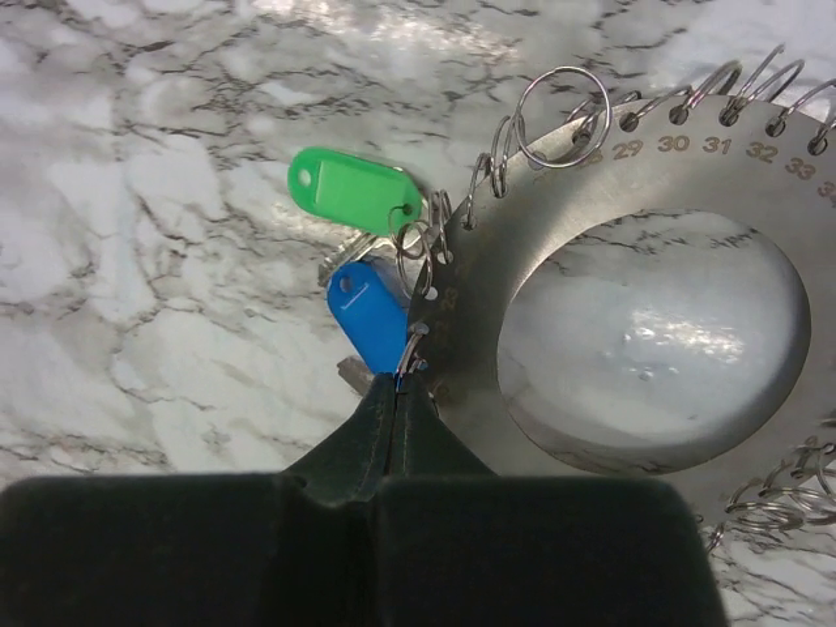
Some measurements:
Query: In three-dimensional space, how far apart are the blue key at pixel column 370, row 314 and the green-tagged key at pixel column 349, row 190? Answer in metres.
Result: Roughly 0.041 meters
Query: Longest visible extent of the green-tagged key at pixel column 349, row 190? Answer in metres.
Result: Roughly 0.046 meters
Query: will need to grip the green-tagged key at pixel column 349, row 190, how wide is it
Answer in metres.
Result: Roughly 0.021 meters
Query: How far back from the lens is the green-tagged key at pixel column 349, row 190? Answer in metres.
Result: Roughly 0.166 meters
